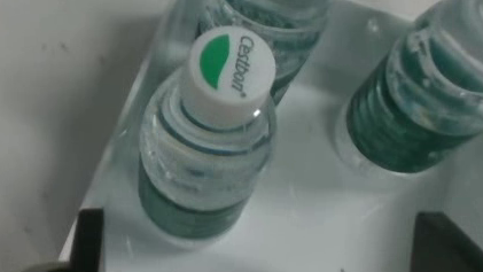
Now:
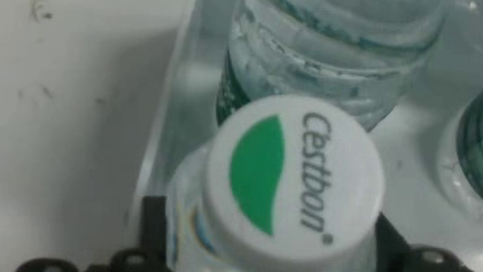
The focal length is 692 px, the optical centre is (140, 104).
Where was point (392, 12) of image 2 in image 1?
out of view
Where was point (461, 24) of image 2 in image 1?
[359, 32]
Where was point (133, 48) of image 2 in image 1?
[131, 25]
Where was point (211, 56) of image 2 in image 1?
[187, 38]
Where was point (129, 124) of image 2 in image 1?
[120, 78]
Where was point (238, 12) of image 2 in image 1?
out of view
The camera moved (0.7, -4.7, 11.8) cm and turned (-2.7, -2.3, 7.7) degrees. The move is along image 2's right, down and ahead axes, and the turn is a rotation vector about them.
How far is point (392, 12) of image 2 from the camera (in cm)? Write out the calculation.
Match in image 1: out of view, so can't triangulate
Depth ≈ 17.5 cm
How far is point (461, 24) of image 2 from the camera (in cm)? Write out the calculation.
Match in image 1: (359, 32)
Lens distortion: small
Without the rotation = (359, 32) rotated by (2.7, 2.3, -7.7) degrees = (377, -34)
Parallax in x = 377 − 461 = -84 px
Pixels from centre = 377 − 140 = 237 px
Depth = (focal length × move right − pixels from centre × move ahead) / parallax = (692 × 0.7 − 237 × 11.8) / (-84) = (484.4 − 2796.6) / (-84) = -2312.2 / (-84) = 27.5 cm
